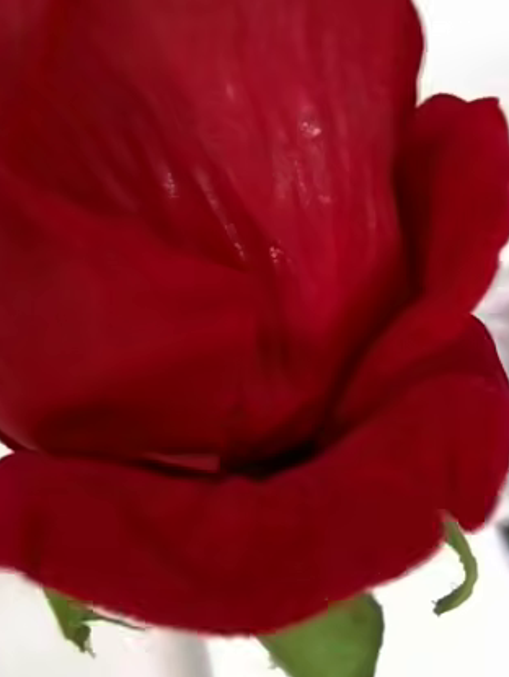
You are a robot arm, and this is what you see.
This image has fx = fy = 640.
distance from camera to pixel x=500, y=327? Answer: Approximately 11.6 inches.
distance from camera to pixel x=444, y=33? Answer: Approximately 12.0 inches.
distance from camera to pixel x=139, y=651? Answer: Approximately 11.8 inches.
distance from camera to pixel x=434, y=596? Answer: Approximately 11.5 inches.
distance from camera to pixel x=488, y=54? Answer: Approximately 12.0 inches.
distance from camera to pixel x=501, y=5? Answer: Approximately 12.0 inches.
